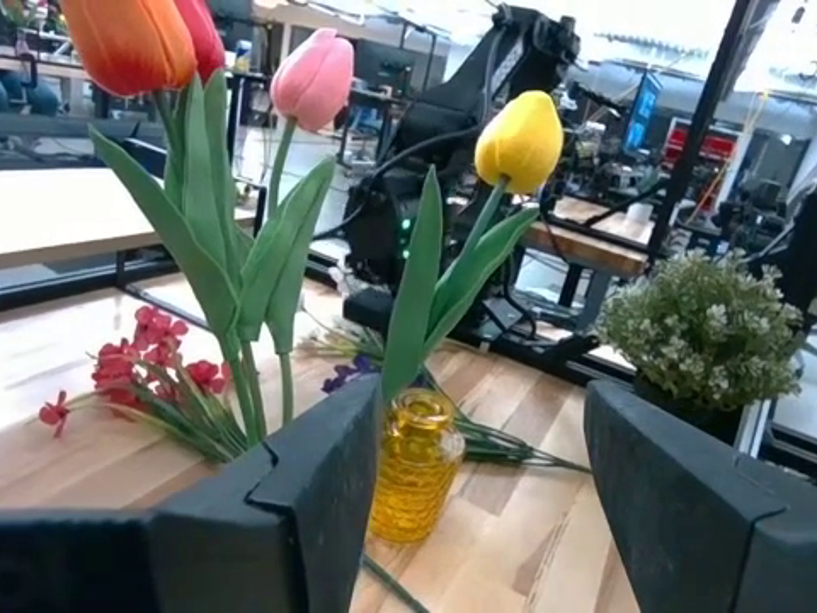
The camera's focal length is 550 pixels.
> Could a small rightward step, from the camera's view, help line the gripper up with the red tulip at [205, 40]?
No.
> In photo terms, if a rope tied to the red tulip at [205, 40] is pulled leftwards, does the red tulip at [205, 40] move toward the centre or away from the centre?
Away from the centre.
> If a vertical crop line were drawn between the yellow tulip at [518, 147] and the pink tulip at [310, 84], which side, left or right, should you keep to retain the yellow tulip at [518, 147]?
Right.
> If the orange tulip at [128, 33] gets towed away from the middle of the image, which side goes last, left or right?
Right.
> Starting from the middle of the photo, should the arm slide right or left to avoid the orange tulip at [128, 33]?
Right.
